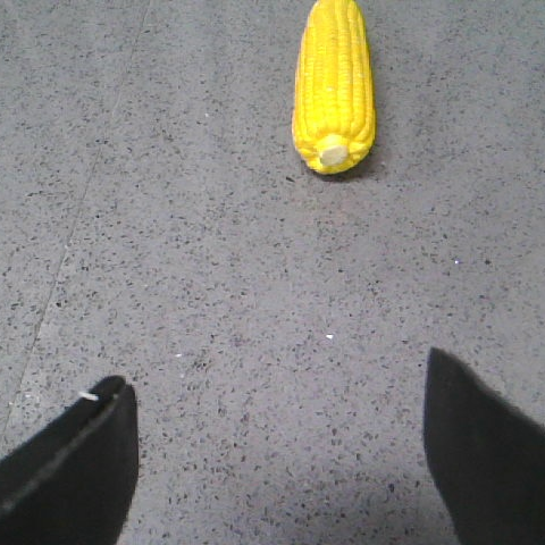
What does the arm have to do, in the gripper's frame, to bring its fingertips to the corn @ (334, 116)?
1.2 inches right, 1.4 inches up, 8.9 inches forward

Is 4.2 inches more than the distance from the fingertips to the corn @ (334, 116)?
nope

